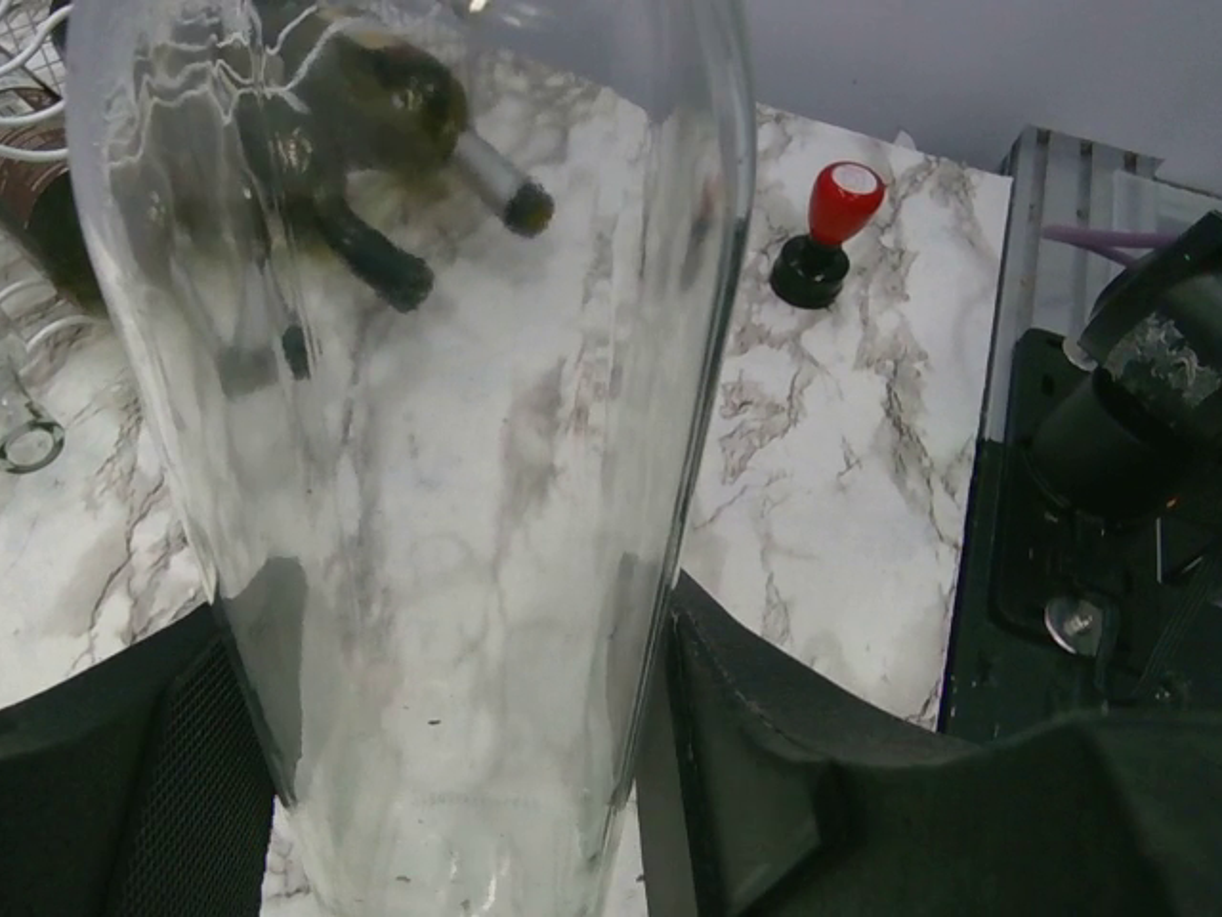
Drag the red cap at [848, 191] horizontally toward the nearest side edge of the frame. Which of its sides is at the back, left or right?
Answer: Left.
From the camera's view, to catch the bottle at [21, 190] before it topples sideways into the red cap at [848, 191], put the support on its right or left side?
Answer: Right.
